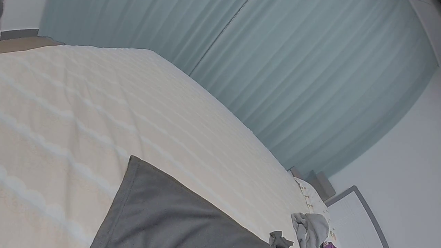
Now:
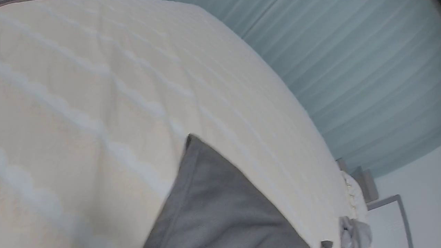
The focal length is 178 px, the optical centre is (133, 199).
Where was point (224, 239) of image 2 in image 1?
[163, 224]
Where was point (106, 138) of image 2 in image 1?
[72, 160]
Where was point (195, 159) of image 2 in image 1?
[134, 171]
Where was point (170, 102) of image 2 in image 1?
[117, 135]
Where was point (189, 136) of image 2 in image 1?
[131, 157]
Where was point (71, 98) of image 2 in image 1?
[48, 135]
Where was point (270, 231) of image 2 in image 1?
[207, 221]
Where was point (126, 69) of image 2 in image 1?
[85, 114]
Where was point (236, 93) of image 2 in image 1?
[174, 124]
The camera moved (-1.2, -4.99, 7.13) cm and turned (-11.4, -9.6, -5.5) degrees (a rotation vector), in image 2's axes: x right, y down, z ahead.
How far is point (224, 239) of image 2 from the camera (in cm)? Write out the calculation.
Match in image 1: (163, 224)
Lens distortion: too large to triangulate
Estimated depth ≈ 17.0 cm
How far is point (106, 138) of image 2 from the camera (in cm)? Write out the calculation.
Match in image 1: (72, 160)
Lens distortion: small
Without the rotation = (72, 160) rotated by (11.4, 9.6, 5.5) degrees = (107, 119)
Disparity in y = 119 - 138 = -19 px
Pixels from centre = 119 - 199 = -80 px
Depth = (focal length · move down - pixels from centre · move ahead) / disparity = (178 · (-4.99) - (-80) · 7.13) / (-19) = (-888.22 - (-570.4)) / (-19) = -317.82 / (-19) = 16.7 cm
